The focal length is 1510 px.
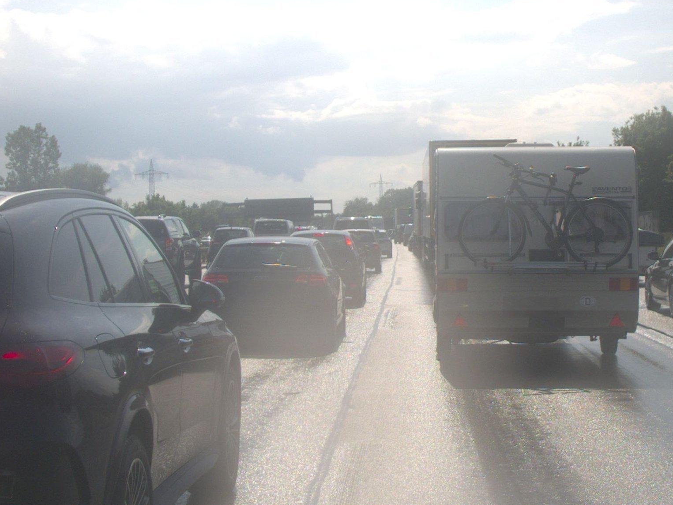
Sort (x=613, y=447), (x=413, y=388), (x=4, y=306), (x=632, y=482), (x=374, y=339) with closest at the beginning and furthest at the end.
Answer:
(x=4, y=306)
(x=632, y=482)
(x=613, y=447)
(x=413, y=388)
(x=374, y=339)

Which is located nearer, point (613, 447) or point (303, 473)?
point (303, 473)

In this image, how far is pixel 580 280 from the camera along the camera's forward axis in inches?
621

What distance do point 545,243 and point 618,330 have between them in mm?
1189

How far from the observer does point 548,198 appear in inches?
628

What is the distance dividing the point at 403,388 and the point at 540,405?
225cm

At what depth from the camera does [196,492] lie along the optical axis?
696 centimetres

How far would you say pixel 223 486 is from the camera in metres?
8.06

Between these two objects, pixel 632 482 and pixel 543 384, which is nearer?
pixel 632 482

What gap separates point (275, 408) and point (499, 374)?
12.7ft

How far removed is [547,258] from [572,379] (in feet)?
4.58

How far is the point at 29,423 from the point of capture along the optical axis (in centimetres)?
466

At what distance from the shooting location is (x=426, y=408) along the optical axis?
1287 centimetres

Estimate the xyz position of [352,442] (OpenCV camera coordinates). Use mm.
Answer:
(109, 1313, 10501)

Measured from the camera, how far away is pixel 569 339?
16493 mm

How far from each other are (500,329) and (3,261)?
11333 mm

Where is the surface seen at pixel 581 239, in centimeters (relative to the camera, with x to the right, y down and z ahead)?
(251, -14, 1551)

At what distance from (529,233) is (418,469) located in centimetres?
681

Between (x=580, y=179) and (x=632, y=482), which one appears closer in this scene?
(x=632, y=482)

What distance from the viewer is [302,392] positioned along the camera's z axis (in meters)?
13.8

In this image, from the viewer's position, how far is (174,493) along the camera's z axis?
6.71 metres

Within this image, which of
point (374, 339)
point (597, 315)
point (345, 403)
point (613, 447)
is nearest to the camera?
point (613, 447)

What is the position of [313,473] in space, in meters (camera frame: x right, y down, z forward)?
(-0.14, 1.35, 9.32)
